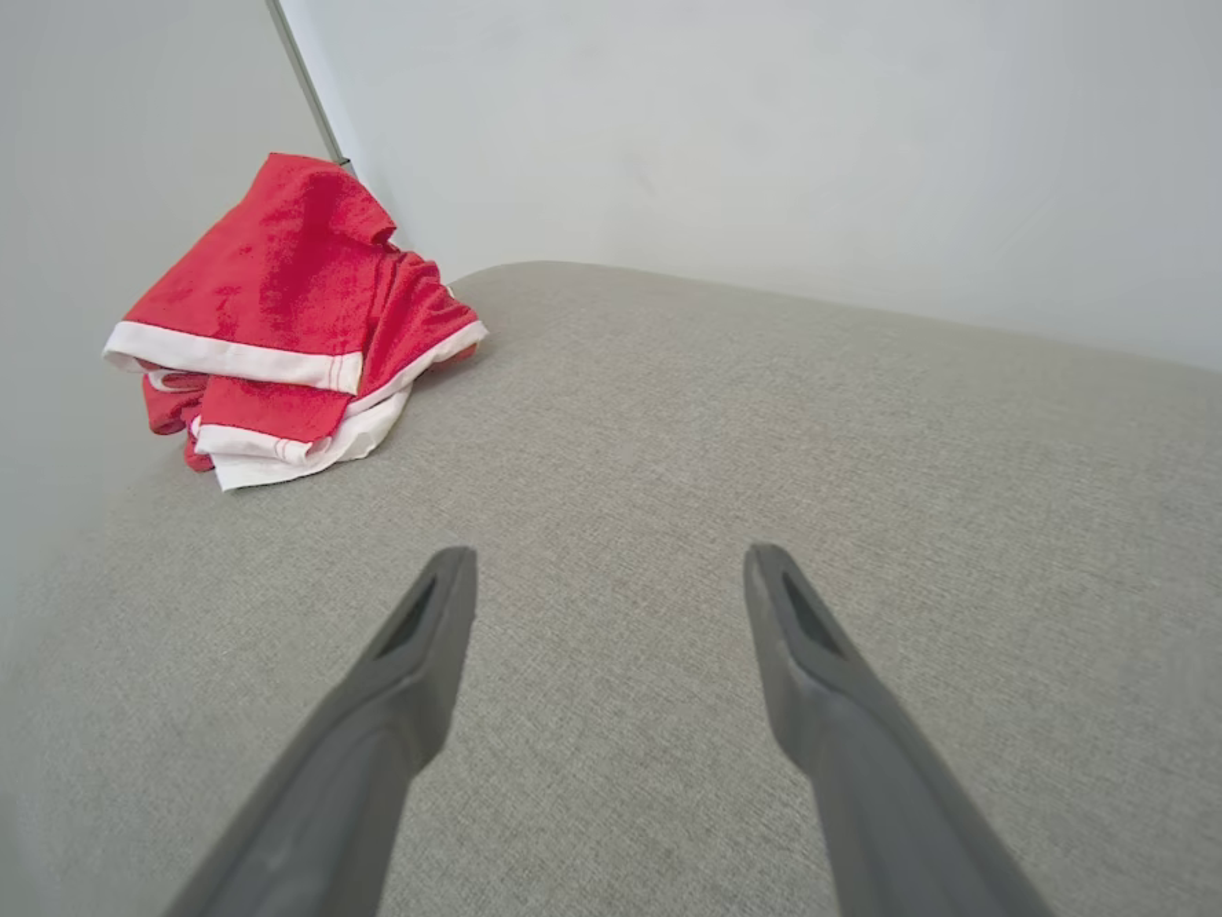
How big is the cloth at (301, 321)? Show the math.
Physical size ~ 17.3 cm
Opposite edges: (187, 436), (394, 229)
Size in the image = sqrt((394 - 187)**2 + (436 - 229)**2) = 293 px
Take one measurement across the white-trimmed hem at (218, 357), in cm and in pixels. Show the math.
Physical size ~ 14.5 cm
Opposite edges: (107, 342), (359, 376)
Size in the image = sqrt((359 - 107)**2 + (376 - 342)**2) = 254 px
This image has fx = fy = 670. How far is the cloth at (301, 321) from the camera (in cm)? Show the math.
Distance = focal length * physical size / size in the image = 670 * 17.3 / 293 = 39.6 cm
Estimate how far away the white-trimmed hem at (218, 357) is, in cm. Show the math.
Distance = focal length * physical size / size in the image = 670 * 14.5 / 254 = 38.2 cm
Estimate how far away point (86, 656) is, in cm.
31.7
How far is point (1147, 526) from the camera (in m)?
0.225
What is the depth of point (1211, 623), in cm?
19.5
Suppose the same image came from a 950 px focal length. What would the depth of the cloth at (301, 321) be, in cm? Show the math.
Distance = focal length * physical size / size in the image = 950 * 17.3 / 293 = 56.1 cm
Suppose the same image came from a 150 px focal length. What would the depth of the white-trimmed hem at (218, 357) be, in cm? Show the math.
Distance = focal length * physical size / size in the image = 150 * 14.5 / 254 = 8.6 cm
